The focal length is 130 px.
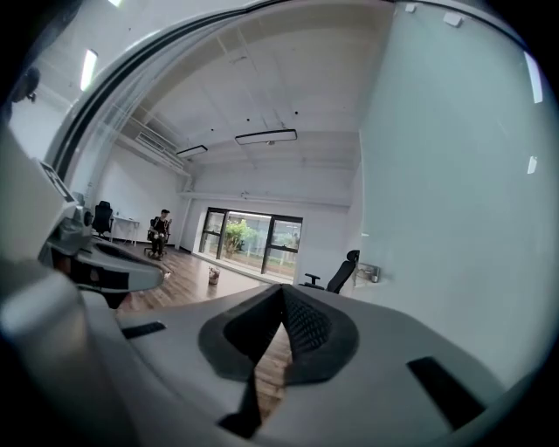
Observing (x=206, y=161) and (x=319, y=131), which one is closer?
(x=319, y=131)

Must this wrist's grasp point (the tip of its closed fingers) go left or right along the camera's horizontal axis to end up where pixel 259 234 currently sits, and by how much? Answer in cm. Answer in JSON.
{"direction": "left", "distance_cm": 59.9}

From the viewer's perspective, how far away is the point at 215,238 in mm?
4406

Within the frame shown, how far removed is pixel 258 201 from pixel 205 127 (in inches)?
96.47

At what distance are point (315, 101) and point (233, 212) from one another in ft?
12.689

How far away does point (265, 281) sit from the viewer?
130.37 inches

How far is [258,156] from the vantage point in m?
3.637

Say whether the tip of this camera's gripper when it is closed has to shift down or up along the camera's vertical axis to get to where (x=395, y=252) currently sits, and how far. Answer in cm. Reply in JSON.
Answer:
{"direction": "down", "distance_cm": 7.1}

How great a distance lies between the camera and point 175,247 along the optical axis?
4274mm

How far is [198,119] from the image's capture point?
2.402 metres

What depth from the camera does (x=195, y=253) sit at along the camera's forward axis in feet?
13.668

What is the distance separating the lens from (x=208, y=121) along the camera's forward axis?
8.198 feet

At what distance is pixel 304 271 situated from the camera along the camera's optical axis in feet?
10.154

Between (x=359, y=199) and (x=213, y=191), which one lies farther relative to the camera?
(x=213, y=191)

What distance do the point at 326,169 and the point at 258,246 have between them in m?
2.905

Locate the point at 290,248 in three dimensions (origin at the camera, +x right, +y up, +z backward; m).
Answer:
(0.288, -0.737, -3.523)

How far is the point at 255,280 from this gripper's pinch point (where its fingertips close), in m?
3.535

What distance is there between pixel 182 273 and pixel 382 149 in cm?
357.8

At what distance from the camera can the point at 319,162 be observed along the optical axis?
325.3 centimetres

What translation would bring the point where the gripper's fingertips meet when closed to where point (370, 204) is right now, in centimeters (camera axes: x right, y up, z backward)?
(52.4, 14.8, -55.1)

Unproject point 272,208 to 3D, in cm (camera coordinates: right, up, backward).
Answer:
(-19.8, 37.9, -373.9)

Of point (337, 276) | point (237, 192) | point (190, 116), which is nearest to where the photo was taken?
point (337, 276)

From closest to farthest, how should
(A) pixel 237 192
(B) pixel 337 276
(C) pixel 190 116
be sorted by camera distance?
(B) pixel 337 276, (C) pixel 190 116, (A) pixel 237 192

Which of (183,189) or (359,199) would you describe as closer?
(359,199)

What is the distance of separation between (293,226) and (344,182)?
5.718 ft

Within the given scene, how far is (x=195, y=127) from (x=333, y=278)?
461.5 cm

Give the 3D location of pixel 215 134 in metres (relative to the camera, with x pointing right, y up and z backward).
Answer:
(-1.722, 2.313, -2.927)
